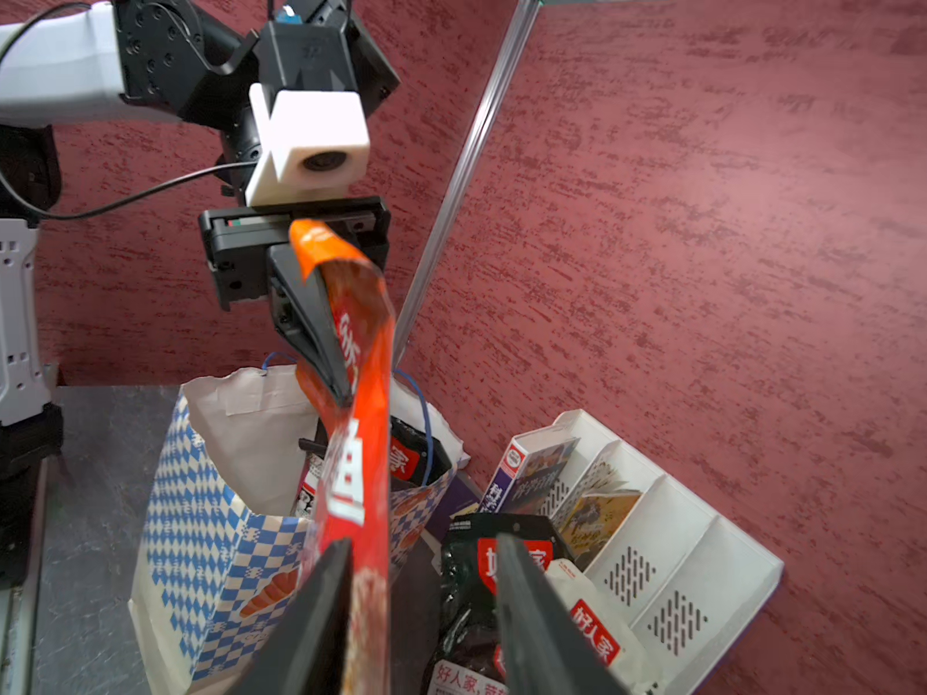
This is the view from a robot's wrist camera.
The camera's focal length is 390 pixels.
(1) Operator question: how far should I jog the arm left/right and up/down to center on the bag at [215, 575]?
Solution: 0.158m left, 0.196m down
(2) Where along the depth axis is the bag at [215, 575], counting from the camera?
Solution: About 0.298m
